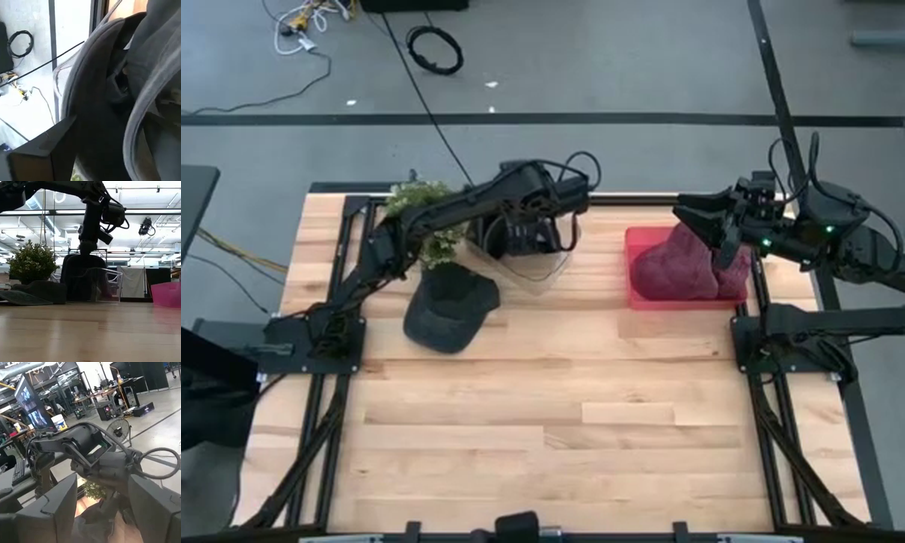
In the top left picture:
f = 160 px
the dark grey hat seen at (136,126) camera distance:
8.2 centimetres
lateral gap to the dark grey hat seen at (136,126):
right: 1.0 centimetres
